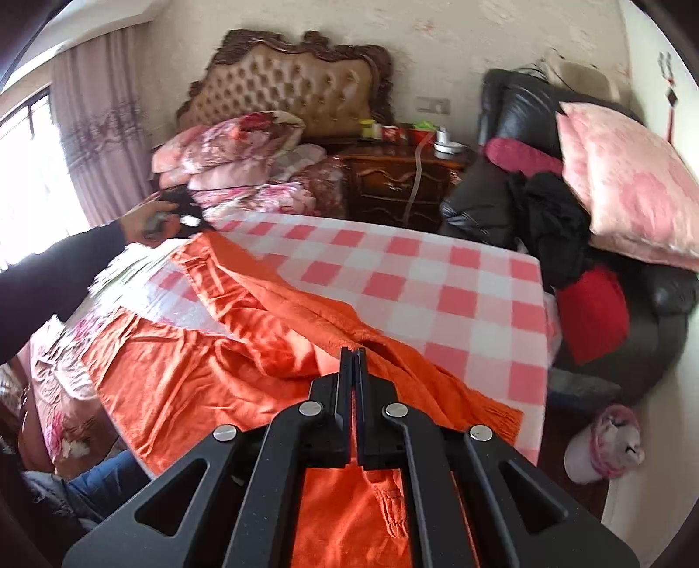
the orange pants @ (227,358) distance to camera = 33 cm
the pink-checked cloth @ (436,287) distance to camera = 41 cm
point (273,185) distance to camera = 122 cm
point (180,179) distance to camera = 157 cm
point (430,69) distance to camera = 100 cm
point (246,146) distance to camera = 111 cm
